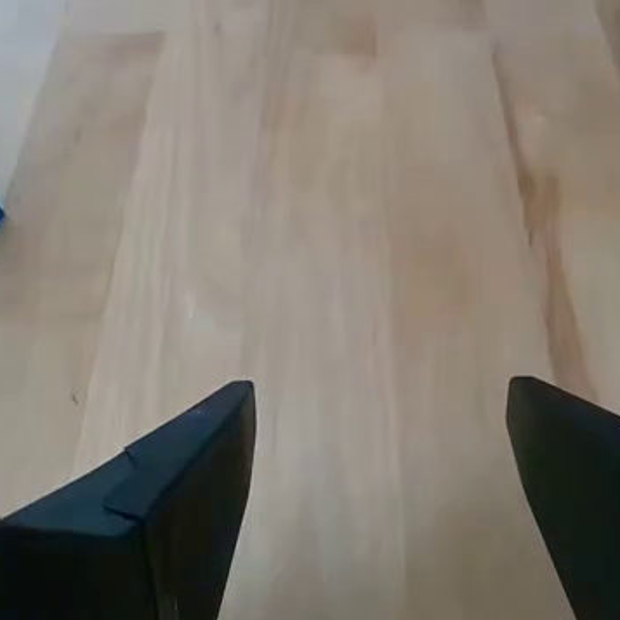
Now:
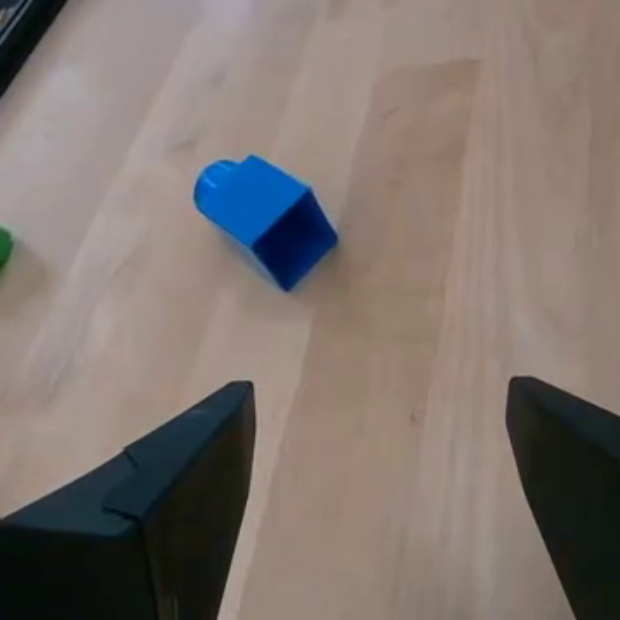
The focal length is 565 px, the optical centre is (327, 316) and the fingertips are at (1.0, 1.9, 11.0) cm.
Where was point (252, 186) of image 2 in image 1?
out of view
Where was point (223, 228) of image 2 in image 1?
out of view
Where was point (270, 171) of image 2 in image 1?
out of view
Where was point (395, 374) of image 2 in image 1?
[57, 354]
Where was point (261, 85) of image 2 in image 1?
out of view
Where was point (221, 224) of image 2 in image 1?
out of view
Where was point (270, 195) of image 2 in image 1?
out of view
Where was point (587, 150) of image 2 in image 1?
[257, 129]
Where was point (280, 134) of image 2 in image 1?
out of view
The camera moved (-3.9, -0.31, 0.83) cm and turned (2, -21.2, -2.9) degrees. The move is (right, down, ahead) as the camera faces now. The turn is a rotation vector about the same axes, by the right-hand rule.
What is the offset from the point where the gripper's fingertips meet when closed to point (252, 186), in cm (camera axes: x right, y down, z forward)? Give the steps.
In image 1: out of view, so can't triangulate
Depth by eye ≈ 21.5 cm
Right of the camera = (x - centre x) * depth / focal length = (252 - 327) * 21.5 / 565 = -2.9 cm
Down from the camera = (y - centre y) * depth / focal length = (186 - 316) * 21.5 / 565 = -4.9 cm
From the fingertips = (right, down, depth) - fingertips = (-2.9, -4.9, 21.5) - (1.0, 1.9, 11.0) = (-3.9, -6.8, 10.5) cm
Between the fingers? no
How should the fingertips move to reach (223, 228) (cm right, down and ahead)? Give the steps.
In image 1: out of view, so can't triangulate
Depth by eye ≈ 21.1 cm
Right of the camera = (x - centre x) * depth / focal length = (223 - 327) * 21.1 / 565 = -3.9 cm
Down from the camera = (y - centre y) * depth / focal length = (228 - 316) * 21.1 / 565 = -3.3 cm
From the fingertips = (right, down, depth) - fingertips = (-3.9, -3.3, 21.1) - (1.0, 1.9, 11.0) = (-4.9, -5.2, 10.1) cm
Between the fingers? no
